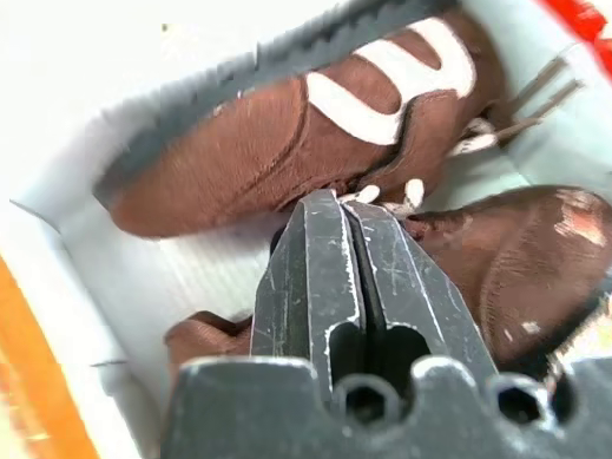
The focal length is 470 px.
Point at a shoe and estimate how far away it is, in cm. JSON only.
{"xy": [377, 117], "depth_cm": 15.8}
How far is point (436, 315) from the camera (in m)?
0.064
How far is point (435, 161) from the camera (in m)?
0.170
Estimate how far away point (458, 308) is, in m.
0.065
